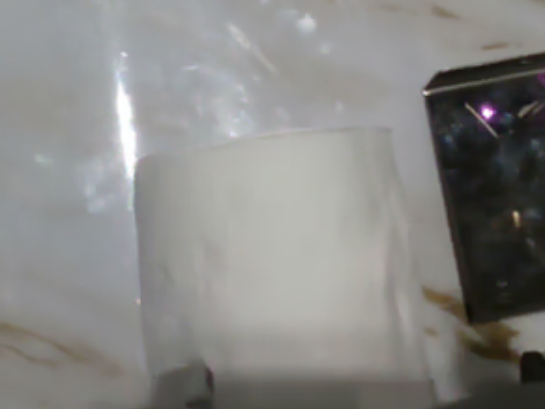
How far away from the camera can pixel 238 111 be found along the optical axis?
339 millimetres

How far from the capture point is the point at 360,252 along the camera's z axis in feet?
0.885

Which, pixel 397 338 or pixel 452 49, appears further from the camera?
pixel 452 49

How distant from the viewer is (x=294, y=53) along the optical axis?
0.342 m

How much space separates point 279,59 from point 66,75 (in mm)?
86

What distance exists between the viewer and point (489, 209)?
34.4cm

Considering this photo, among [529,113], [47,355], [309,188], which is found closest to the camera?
[309,188]

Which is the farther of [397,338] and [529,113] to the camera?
[529,113]

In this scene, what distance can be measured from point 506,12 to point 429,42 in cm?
3.4

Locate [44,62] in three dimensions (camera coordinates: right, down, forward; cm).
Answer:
(-9.1, -5.6, 33.0)

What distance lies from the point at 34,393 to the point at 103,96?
11.8 cm

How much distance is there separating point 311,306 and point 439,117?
0.119 meters

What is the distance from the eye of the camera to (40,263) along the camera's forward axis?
0.326 meters

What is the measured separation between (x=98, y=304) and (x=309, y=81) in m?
0.122

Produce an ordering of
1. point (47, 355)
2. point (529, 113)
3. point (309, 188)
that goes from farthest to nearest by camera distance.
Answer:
1. point (529, 113)
2. point (47, 355)
3. point (309, 188)

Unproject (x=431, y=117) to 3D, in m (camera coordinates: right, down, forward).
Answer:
(0.064, -0.035, 0.345)

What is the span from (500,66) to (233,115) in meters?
0.110

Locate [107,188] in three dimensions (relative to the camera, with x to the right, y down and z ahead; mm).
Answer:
(-65, -6, 331)

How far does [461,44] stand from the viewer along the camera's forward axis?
1.148 ft

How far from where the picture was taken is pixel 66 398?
0.326 m

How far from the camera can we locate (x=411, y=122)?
34.7 centimetres

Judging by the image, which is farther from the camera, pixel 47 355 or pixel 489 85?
pixel 489 85

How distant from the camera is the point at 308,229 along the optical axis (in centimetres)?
26.6
